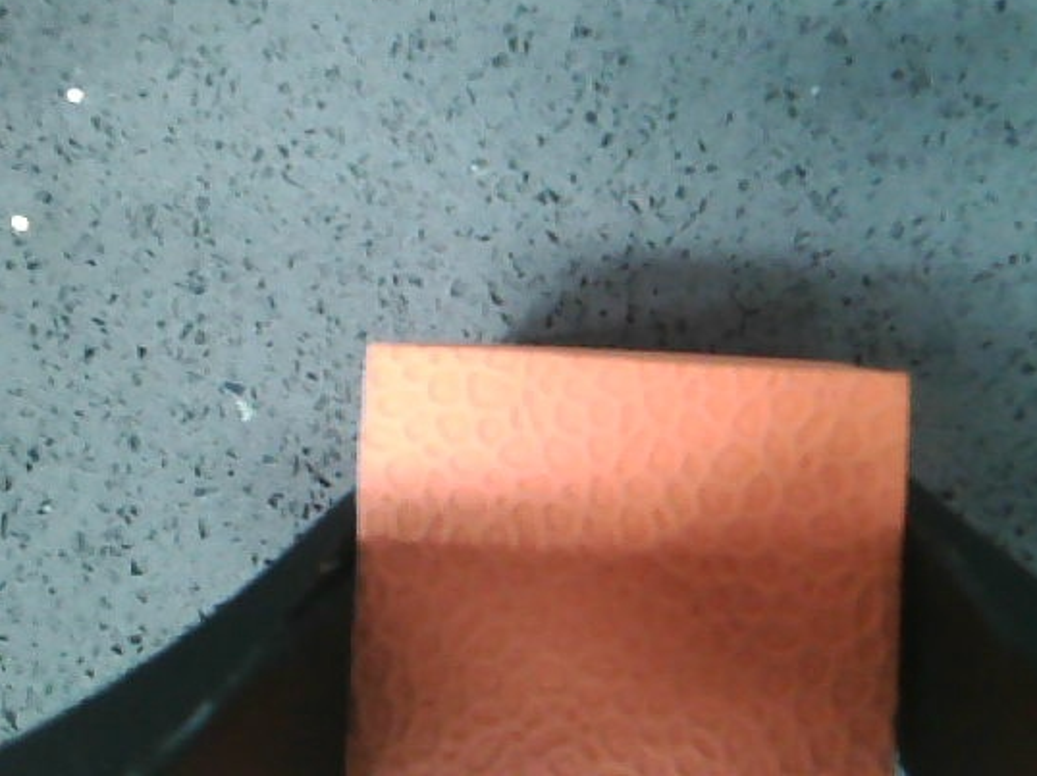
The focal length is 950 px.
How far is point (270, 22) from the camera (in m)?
0.183
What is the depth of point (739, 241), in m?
0.168
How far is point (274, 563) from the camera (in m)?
0.092
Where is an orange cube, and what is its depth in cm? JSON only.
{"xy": [633, 567], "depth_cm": 9.5}
